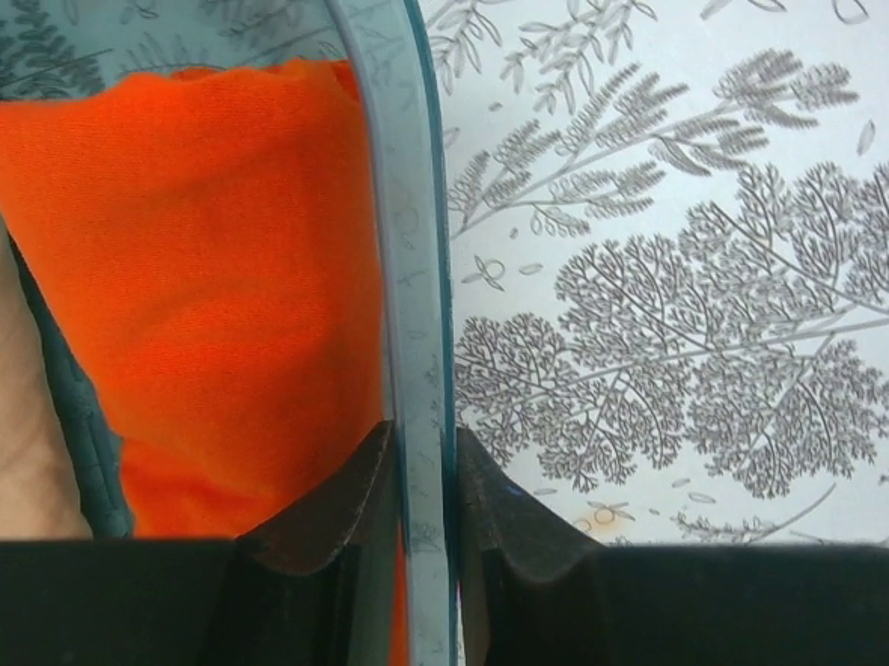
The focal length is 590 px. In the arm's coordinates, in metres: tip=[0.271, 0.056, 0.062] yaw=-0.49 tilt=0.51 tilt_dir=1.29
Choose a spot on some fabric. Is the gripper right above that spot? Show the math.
Fabric: pixel (18, 490)
Where the gripper would land: (425, 438)
Error right in the image ≈ -0.140 m
Error up in the image ≈ -0.039 m
Image right, in the arm's axes = (cos(yaw), sin(yaw)) = (cos(-0.49), sin(-0.49)) = (0.882, -0.471)
Image up, in the arm's axes = (-sin(yaw), cos(yaw)) = (0.471, 0.882)
Move = error right × image right + error up × image up = -0.140 × (0.882, -0.471) + (-0.039) × (0.471, 0.882) = (-0.142, 0.032) m
Goal = tip + move = (0.271, 0.056) + (-0.142, 0.032) = (0.129, 0.088) m
Length of the move = √((-0.142)² + 0.032²) = 0.146 m
Lined up (within 0.02 m)? 0.146 ≥ 0.02, so no
